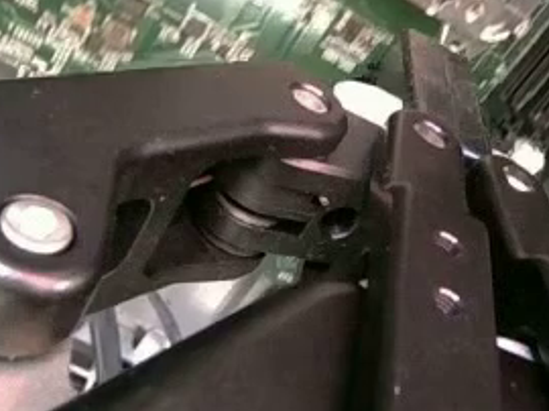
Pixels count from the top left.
distance camera to the point at (543, 261)	10.1 cm
the point at (43, 312) z-depth	7.0 cm
spatial distance the point at (240, 267) to the point at (533, 204)	4.6 cm
the point at (179, 57) depth	21.7 cm
spatial distance the point at (179, 57) to the point at (312, 66)	3.5 cm
additional distance the point at (312, 66) beyond the point at (537, 336)	12.0 cm
camera-to-point at (240, 267) distance	11.2 cm
measured depth of the point at (533, 204)	12.2 cm
